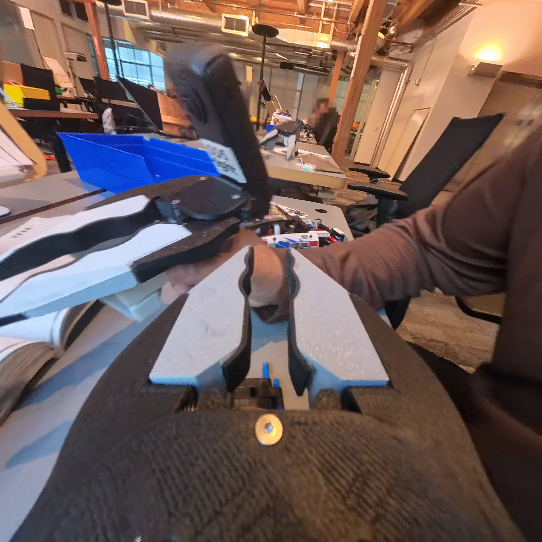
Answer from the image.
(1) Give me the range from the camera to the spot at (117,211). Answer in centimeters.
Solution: ~15.9 cm
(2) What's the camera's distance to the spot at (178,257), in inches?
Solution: ~5.3 in
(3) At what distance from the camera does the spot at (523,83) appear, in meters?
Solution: ~4.298 m
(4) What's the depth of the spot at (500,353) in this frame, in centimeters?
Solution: ~22.6 cm
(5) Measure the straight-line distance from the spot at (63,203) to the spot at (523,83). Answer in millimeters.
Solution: ~7292 mm
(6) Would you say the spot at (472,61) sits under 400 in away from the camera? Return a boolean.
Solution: true
